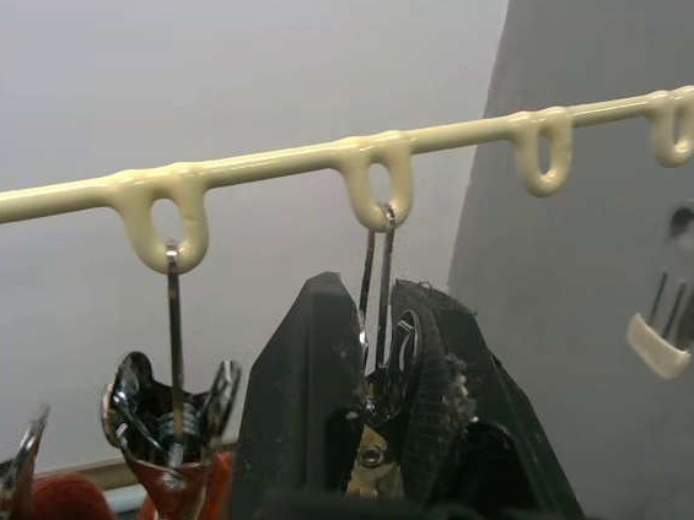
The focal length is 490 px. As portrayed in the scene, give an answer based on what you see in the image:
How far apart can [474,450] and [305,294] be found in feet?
0.133

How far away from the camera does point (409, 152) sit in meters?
0.119

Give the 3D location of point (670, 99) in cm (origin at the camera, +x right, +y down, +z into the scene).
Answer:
(9.7, -4.8, 14.8)

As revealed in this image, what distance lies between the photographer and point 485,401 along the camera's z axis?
0.068 metres

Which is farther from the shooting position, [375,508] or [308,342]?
[308,342]

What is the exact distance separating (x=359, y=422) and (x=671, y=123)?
0.145 m

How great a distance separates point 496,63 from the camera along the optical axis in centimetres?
86.3

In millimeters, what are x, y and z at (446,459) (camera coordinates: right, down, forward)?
(14, 28, 66)

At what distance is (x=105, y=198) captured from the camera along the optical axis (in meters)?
0.088

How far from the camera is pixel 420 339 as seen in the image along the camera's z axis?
3.21 inches

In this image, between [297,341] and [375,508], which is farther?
[297,341]

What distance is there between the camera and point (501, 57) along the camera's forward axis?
0.847 meters

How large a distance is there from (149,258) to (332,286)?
36 mm

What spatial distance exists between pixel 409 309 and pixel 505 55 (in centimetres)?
87.5

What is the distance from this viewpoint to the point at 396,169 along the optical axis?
4.62 inches

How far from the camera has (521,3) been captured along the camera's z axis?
2.584 ft
